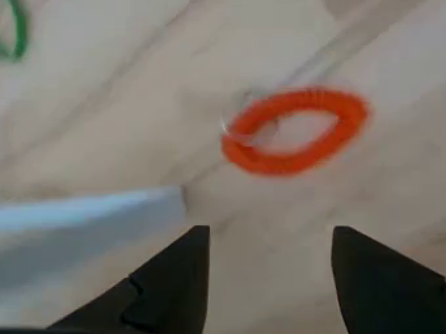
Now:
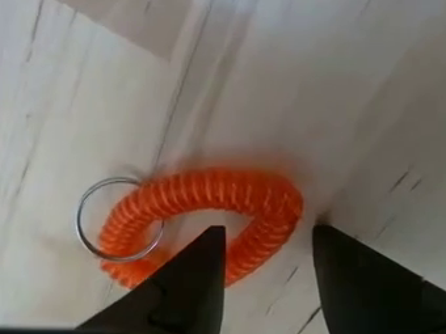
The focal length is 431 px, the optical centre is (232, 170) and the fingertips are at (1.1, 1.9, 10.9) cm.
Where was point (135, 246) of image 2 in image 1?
[249, 129]
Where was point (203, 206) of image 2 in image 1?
[309, 108]
